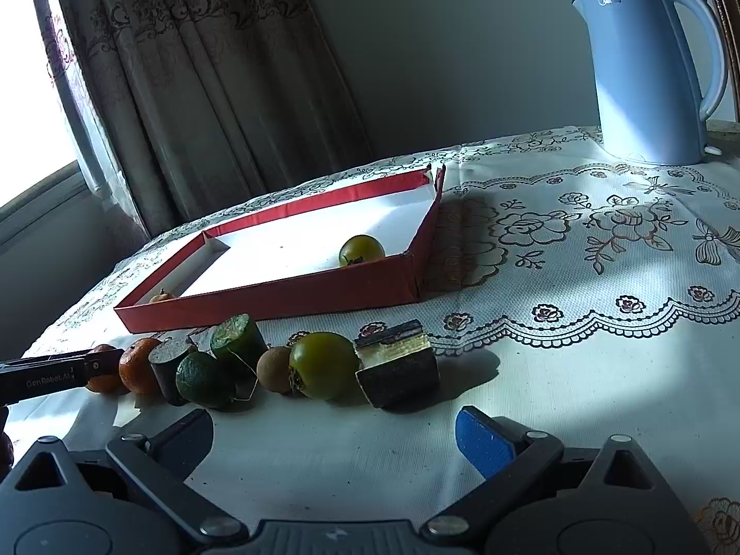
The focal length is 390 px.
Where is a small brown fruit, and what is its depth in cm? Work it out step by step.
Pixel: (274, 364)
Edges: (272, 347), (273, 392)
Size in pixels = sqrt((273 - 272)^2 + (392 - 347)^2) = 45 px
Actual size ≈ 2.4 cm
Distance = focal length * actual size / size in pixels = 390 * 2.4 / 45 = 20.8 cm
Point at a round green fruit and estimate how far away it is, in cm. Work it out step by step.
Pixel: (322, 359)
Edges: (323, 332), (323, 399)
Size in pixels = 399 - 332 = 67 px
Actual size ≈ 3.3 cm
Distance = focal length * actual size / size in pixels = 390 * 3.3 / 67 = 19.2 cm
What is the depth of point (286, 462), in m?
0.171
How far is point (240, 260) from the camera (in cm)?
43.1
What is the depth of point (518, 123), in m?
0.961
